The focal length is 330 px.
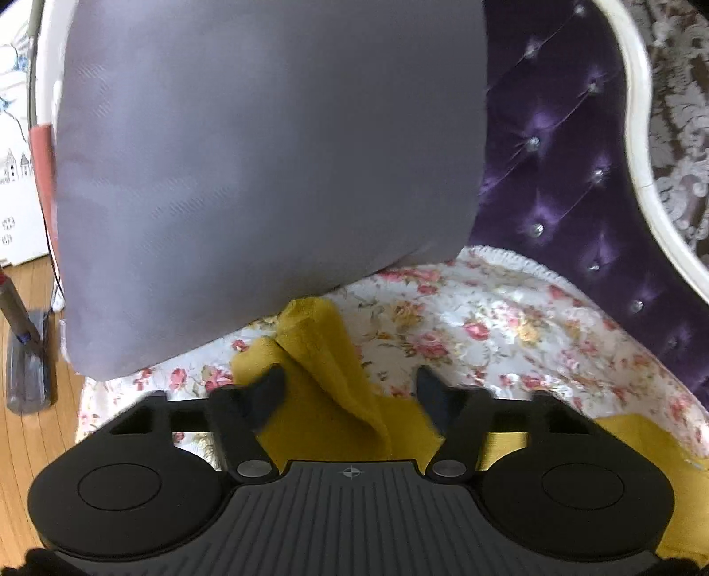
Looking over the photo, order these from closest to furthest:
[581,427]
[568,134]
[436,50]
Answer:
[581,427]
[436,50]
[568,134]

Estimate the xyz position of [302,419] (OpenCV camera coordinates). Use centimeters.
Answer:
(-2.2, 5.9, 14.8)

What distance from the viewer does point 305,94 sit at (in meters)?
0.140

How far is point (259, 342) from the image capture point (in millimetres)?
176

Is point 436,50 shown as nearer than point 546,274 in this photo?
Yes

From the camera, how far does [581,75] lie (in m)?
0.271

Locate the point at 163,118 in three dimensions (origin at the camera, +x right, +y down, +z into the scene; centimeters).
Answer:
(-8.1, -7.7, 11.2)

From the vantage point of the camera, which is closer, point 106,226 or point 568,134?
point 106,226

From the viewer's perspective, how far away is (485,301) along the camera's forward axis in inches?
10.95

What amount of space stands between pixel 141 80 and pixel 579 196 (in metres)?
0.462

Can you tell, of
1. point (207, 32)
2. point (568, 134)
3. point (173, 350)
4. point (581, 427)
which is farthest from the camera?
point (568, 134)

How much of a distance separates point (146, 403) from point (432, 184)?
225 millimetres

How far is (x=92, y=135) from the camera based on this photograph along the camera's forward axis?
0.101m

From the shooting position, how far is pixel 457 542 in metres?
0.040

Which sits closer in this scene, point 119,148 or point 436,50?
point 119,148

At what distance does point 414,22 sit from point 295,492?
256 mm

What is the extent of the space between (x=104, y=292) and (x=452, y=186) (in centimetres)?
25.1

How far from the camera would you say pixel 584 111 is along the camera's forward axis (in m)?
0.294

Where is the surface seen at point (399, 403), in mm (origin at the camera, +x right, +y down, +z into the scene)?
(29, 63, 184)

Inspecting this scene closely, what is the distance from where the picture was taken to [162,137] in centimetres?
11.5

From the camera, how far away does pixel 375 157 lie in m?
0.185

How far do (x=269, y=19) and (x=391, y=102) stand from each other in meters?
0.092
